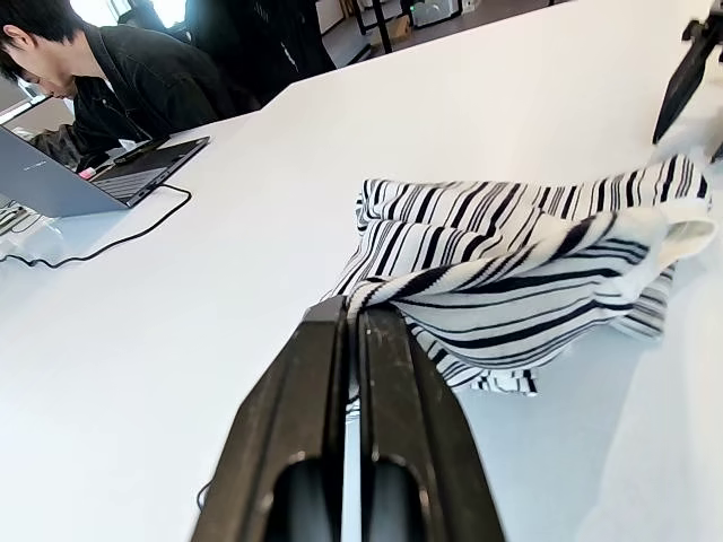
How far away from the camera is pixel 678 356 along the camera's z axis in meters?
0.171

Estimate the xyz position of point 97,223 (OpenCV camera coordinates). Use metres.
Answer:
(-0.463, -0.117, 0.594)

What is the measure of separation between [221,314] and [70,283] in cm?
30.1

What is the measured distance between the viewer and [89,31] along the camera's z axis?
854mm

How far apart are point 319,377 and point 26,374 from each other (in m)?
0.444

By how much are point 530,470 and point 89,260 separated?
59.0 centimetres

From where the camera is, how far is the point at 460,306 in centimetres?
9.8

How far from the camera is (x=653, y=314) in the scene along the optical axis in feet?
0.599

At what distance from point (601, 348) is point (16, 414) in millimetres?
468

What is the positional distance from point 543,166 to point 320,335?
1.019 feet

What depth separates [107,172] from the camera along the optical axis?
2.754 feet

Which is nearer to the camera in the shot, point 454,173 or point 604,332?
point 604,332

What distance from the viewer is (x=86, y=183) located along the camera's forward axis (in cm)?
55.0

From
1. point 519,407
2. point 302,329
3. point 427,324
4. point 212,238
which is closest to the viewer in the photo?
point 302,329

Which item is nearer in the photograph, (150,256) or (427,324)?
(427,324)

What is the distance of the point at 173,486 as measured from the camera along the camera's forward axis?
0.212 m

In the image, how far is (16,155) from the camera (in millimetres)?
508

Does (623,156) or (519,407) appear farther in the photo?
(623,156)

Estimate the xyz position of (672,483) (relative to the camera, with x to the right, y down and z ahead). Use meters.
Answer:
(0.129, 0.081, 0.141)

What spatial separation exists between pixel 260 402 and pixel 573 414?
168 millimetres

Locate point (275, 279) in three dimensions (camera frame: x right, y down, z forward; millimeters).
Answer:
(-85, -10, 324)

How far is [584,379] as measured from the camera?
0.177 meters

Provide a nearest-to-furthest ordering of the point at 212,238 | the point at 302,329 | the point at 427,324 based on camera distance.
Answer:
the point at 302,329
the point at 427,324
the point at 212,238
